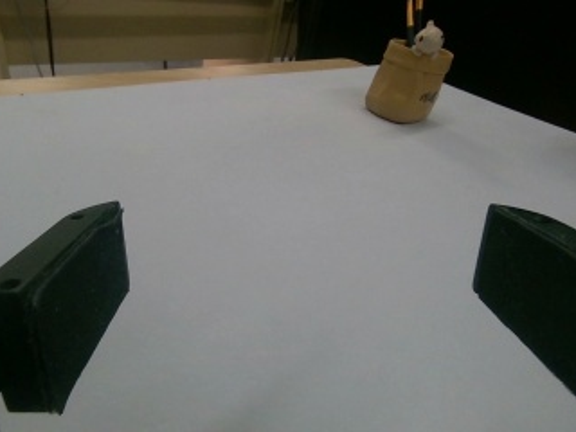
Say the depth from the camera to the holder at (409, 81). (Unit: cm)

About 43.3 centimeters.

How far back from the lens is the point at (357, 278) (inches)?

The camera is 9.0 inches from the point at (357, 278).

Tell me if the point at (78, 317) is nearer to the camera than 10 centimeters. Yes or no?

yes

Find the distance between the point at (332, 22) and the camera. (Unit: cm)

About 148.5 centimeters.

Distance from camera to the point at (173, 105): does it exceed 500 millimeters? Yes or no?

no

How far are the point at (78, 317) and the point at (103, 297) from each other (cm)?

About 1.1 centimeters, straight-line.

